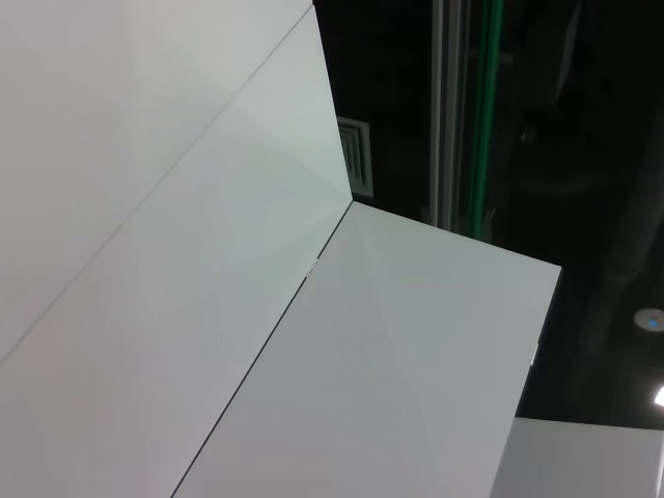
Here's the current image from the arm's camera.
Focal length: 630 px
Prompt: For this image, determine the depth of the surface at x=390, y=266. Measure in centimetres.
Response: 109.3 cm

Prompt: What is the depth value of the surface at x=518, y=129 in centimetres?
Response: 282.3 cm

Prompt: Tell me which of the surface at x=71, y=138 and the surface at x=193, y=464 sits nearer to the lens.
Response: the surface at x=71, y=138

